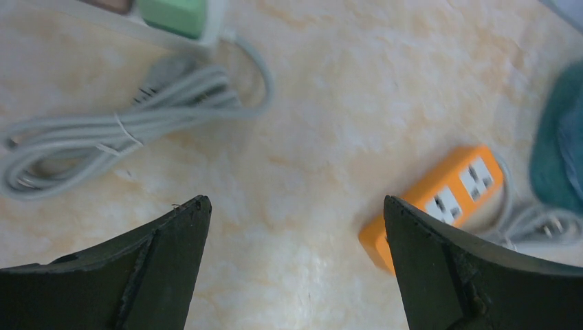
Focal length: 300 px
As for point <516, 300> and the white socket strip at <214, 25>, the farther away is the white socket strip at <214, 25>.
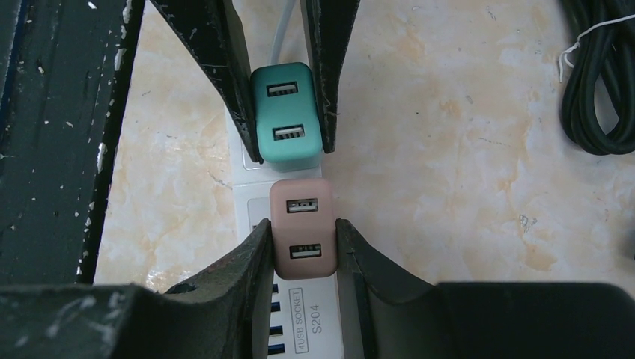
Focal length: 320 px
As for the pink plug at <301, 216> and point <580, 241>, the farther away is point <580, 241>.
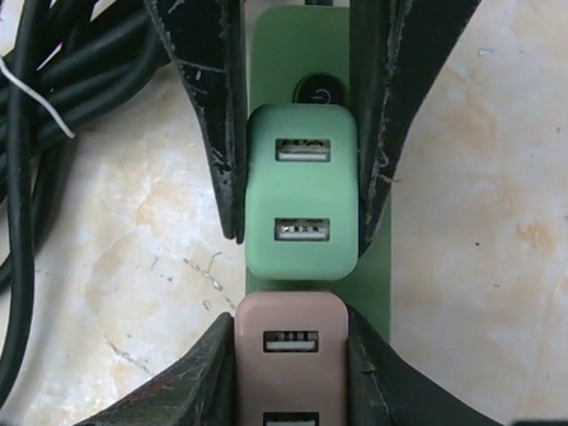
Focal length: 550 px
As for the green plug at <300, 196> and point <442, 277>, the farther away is point <442, 277>.
